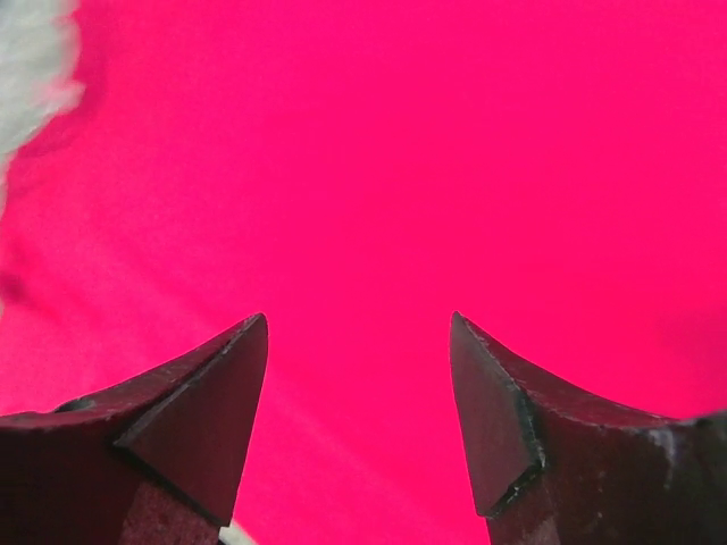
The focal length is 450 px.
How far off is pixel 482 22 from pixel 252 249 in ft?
0.746

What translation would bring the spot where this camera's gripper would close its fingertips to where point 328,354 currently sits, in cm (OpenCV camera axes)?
(-2.5, 4.1, 16.5)

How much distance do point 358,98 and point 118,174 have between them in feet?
0.807

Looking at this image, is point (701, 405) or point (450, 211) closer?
point (701, 405)

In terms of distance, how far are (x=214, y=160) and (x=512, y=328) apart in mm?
269

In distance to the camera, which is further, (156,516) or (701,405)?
(701,405)

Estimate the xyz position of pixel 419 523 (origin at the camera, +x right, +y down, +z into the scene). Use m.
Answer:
(0.030, 0.160, 0.280)

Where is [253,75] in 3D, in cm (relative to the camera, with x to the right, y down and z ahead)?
(-9.6, -15.7, 35.9)

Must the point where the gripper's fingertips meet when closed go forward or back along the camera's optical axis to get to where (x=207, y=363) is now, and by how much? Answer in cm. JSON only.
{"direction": "back", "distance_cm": 4.9}

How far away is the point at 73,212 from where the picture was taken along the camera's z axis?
0.431 meters

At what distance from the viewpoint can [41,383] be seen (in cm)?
43.7

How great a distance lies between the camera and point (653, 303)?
24.0 centimetres

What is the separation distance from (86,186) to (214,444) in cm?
42.2

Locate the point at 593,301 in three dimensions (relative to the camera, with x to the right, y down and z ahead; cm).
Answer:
(12.5, 1.8, 25.2)

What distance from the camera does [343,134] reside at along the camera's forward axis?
0.323 meters

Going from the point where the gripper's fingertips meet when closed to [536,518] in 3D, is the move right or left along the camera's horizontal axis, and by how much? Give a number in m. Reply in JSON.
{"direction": "right", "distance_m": 0.032}

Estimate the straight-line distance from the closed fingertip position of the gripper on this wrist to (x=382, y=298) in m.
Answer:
0.153

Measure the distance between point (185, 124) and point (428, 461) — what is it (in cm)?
33.3

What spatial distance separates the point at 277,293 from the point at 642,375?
0.240 meters

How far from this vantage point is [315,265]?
0.324 m

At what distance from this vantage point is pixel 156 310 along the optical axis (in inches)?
15.02

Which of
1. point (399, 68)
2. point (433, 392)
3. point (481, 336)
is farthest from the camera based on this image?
point (399, 68)

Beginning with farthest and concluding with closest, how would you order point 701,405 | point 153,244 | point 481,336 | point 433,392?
1. point 153,244
2. point 433,392
3. point 701,405
4. point 481,336

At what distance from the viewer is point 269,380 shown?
33.2 cm

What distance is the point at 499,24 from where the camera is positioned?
0.934 feet

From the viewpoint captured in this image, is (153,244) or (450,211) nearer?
(450,211)

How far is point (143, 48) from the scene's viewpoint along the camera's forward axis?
41.1 centimetres
